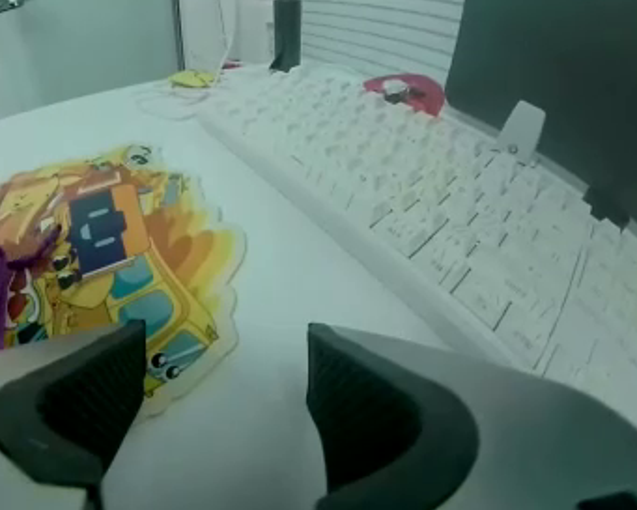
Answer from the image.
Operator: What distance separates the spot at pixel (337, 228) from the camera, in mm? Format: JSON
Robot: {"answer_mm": 161}
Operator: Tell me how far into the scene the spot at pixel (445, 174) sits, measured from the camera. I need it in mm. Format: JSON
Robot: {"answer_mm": 171}
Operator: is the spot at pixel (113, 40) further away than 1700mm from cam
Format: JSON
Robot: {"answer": false}
